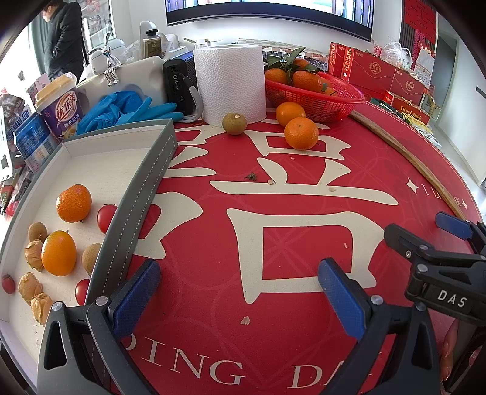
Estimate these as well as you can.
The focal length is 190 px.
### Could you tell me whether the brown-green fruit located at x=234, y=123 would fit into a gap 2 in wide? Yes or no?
yes

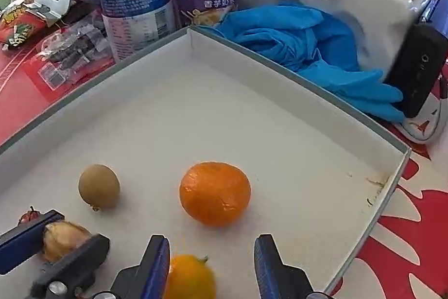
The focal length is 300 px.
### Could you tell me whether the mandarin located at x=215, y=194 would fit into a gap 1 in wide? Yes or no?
no

